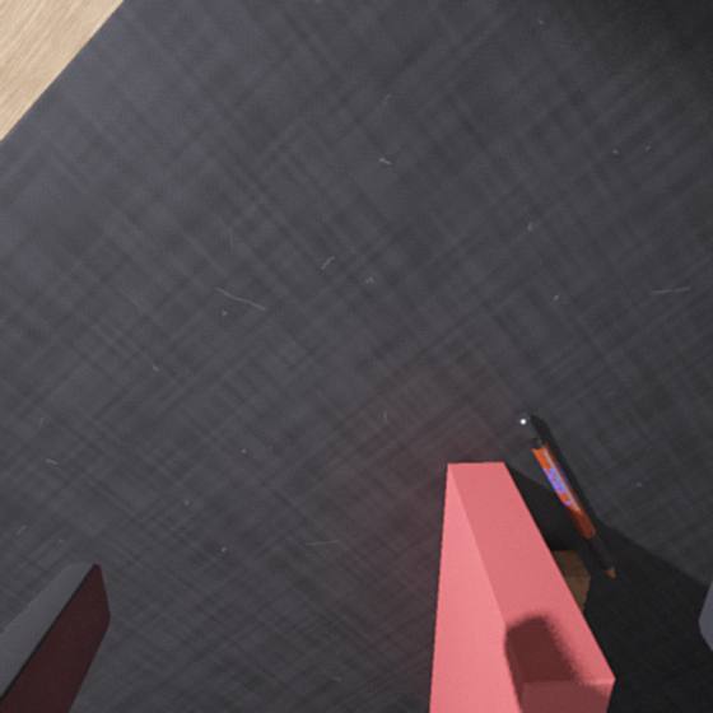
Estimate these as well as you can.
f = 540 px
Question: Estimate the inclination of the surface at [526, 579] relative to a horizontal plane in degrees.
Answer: ~90°

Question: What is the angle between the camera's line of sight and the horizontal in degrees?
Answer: ~67°

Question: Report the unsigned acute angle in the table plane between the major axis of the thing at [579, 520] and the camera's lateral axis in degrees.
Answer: ~58°

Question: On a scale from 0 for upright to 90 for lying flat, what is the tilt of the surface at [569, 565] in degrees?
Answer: ~0°

